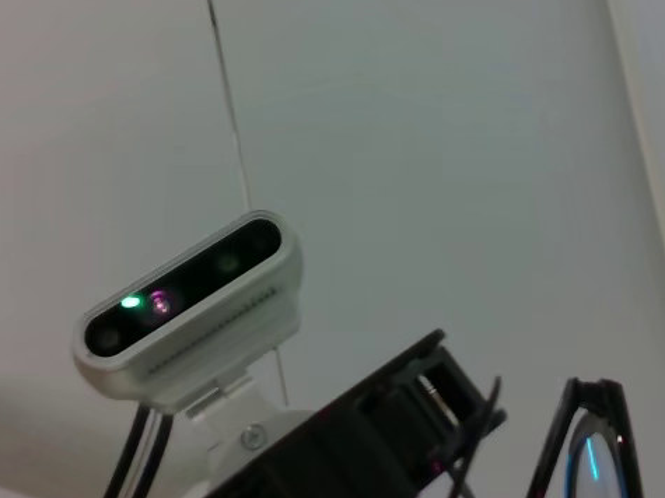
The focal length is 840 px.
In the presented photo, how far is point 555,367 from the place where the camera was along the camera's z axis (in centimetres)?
75.0

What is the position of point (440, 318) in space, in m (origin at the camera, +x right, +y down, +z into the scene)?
(0.094, 0.060, 0.738)

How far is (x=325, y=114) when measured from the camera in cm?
72.1

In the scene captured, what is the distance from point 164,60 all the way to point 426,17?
22.5cm

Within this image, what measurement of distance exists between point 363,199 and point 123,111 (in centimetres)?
21.5

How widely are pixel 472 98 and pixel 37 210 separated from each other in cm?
37.9

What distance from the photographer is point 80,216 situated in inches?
28.19

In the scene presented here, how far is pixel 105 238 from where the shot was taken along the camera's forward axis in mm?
718

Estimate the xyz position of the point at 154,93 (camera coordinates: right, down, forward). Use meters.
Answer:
(-0.149, -0.131, 0.715)

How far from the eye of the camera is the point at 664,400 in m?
0.76

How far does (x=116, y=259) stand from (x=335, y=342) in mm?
197

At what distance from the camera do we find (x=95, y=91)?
712mm

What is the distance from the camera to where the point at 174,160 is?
719 mm

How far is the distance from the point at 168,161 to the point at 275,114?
0.10m

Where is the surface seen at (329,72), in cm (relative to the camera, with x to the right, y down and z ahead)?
(-0.2, -15.1, 71.9)

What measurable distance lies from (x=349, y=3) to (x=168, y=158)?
0.661ft

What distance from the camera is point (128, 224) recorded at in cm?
71.9

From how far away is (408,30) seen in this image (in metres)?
0.72
